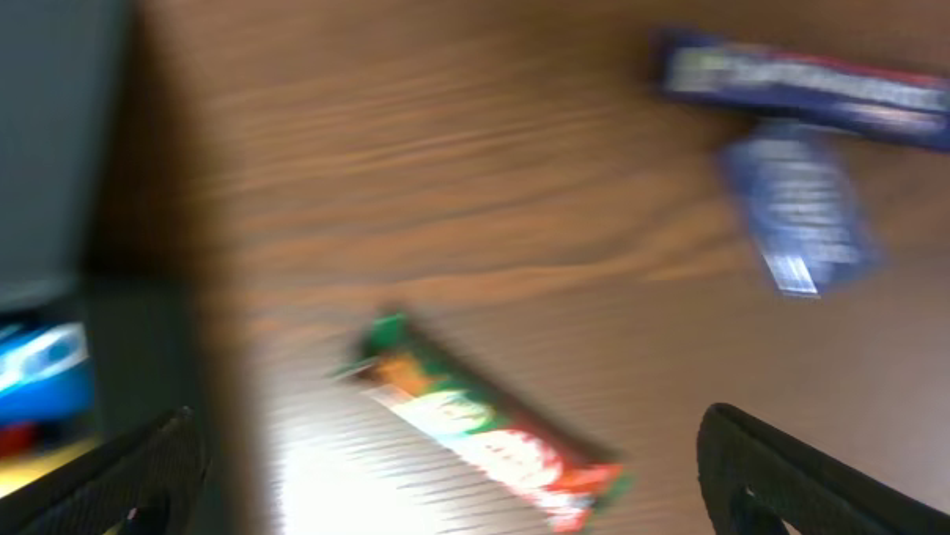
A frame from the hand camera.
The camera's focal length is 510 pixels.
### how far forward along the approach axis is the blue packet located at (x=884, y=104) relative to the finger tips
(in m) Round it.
Around 0.17 meters forward.

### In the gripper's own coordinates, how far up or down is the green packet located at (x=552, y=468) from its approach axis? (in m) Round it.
It's 0.12 meters down.

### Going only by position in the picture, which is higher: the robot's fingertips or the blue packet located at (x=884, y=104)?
In the picture, the blue packet located at (x=884, y=104) appears higher than the robot's fingertips.

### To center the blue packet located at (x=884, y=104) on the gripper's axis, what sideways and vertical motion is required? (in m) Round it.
It's 0.20 meters right and 0.04 meters up.

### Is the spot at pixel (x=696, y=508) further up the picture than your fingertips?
No.

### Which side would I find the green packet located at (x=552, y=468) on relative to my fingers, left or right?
Easy: right.

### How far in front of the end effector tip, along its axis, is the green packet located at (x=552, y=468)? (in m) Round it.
Around 0.11 meters forward.

